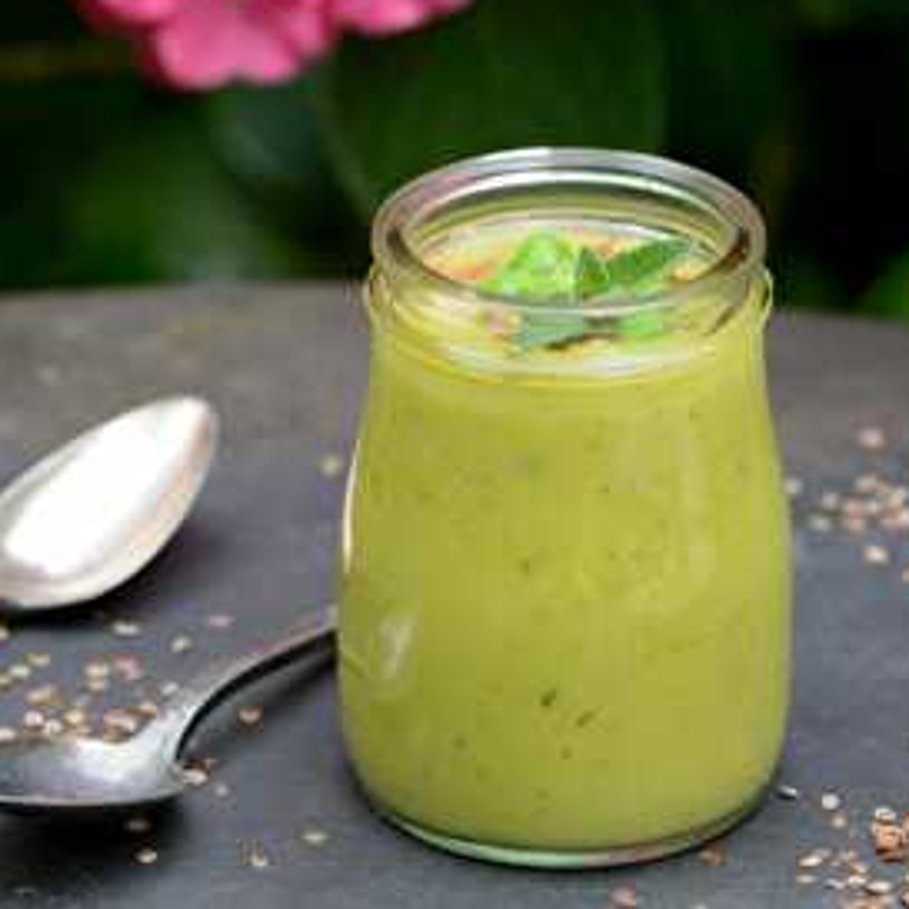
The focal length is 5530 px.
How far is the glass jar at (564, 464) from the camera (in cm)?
75.5
